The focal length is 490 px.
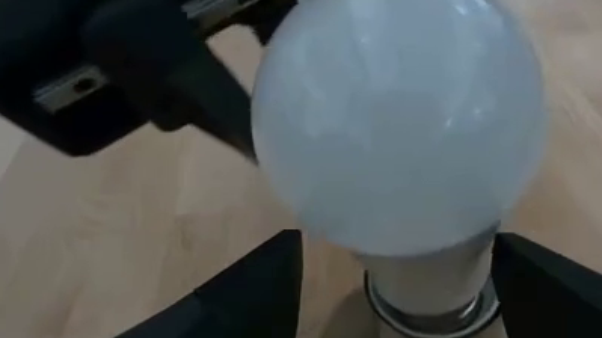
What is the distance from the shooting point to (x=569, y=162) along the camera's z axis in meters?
0.26

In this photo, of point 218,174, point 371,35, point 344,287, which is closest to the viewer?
point 371,35

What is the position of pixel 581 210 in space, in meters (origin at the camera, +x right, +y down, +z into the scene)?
(0.140, 0.021, 0.233)

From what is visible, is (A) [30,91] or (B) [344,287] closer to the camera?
(A) [30,91]

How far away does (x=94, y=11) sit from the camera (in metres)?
0.15

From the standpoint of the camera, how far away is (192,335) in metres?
0.06

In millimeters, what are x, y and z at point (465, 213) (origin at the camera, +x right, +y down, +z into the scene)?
(30, 8, 86)

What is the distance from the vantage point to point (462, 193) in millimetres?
84

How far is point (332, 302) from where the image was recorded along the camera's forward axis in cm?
22.7

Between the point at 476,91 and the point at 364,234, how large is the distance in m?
0.03

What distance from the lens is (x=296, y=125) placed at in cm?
8.6

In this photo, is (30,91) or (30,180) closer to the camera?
(30,91)

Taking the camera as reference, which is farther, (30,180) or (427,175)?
(30,180)

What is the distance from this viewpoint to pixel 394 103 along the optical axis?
0.08 m

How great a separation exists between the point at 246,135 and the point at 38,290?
0.18m

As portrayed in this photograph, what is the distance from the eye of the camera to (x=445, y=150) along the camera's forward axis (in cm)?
7.9

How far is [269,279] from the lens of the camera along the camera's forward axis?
0.08m

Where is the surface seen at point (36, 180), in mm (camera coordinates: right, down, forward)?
(-173, 7, 340)

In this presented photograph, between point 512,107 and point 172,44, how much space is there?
0.10 meters

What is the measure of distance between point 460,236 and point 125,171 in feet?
0.91

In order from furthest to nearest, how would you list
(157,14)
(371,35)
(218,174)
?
(218,174), (157,14), (371,35)

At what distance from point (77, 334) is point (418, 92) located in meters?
0.23
